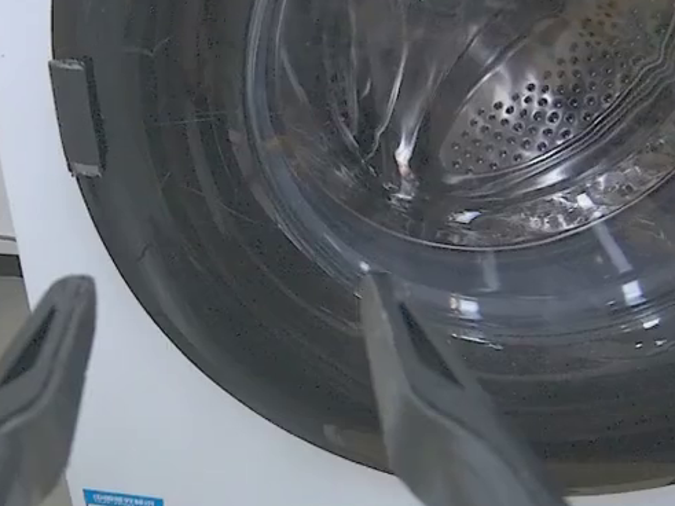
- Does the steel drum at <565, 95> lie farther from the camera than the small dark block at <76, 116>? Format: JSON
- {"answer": true}
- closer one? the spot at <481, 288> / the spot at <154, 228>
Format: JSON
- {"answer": "spot at <154, 228>"}
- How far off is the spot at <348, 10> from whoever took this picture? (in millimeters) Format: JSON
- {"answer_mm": 372}
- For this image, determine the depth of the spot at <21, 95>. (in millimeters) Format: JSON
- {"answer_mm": 360}
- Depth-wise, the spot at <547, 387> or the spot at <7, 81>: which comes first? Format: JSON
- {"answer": "spot at <7, 81>"}
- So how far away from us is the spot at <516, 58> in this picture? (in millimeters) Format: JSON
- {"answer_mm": 394}
